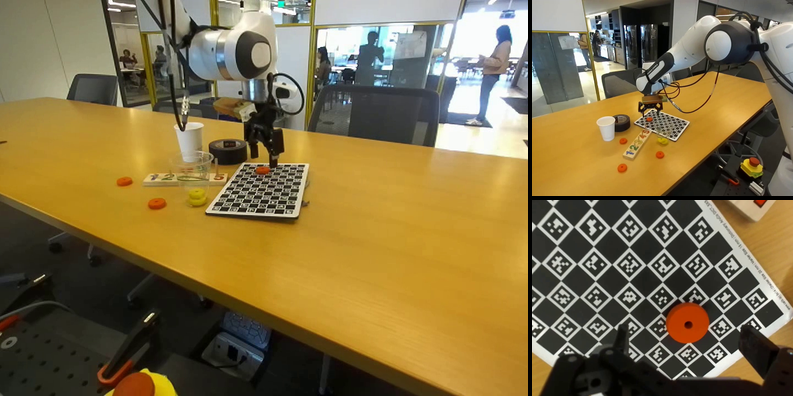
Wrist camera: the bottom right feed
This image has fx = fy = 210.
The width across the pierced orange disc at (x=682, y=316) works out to 0.04 m.
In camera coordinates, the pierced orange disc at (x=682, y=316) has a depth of 0.18 m.
